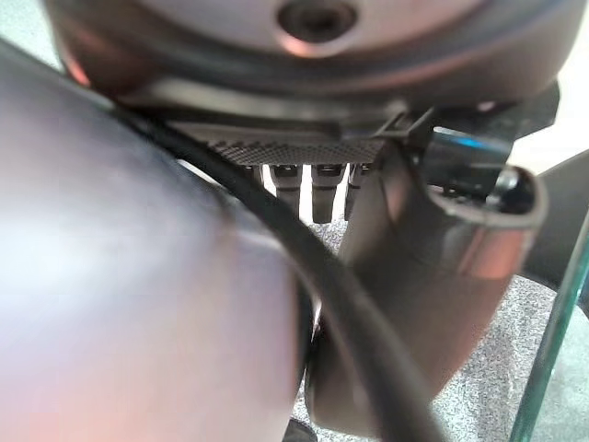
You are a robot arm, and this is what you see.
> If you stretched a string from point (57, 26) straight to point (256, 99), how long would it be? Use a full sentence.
As the crow flies, point (57, 26) to point (256, 99) is 4 centimeters.
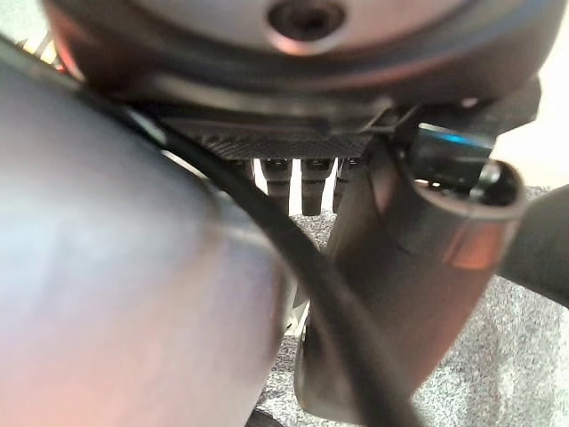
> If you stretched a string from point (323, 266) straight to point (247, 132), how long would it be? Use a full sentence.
As the crow flies, point (323, 266) to point (247, 132) is 4 centimeters.
